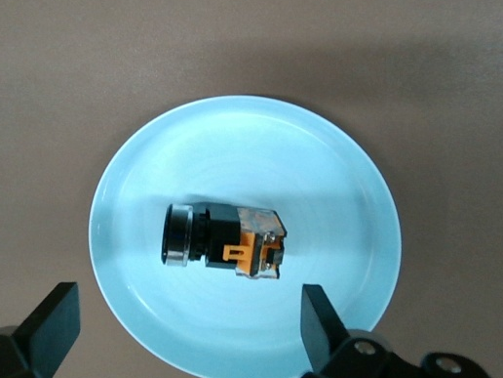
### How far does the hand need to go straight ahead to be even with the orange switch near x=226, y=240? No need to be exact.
4 centimeters along the approach axis.

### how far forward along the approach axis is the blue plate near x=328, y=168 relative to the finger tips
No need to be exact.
6 centimeters ahead.

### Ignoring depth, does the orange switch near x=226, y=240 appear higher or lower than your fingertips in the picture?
The orange switch near x=226, y=240 is higher in the picture.

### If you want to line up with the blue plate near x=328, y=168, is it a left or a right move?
Right!

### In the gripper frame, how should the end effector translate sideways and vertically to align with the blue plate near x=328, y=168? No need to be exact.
You'd move 8 centimeters to the right and 5 centimeters up.

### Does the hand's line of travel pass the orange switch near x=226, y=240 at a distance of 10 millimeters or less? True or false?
false

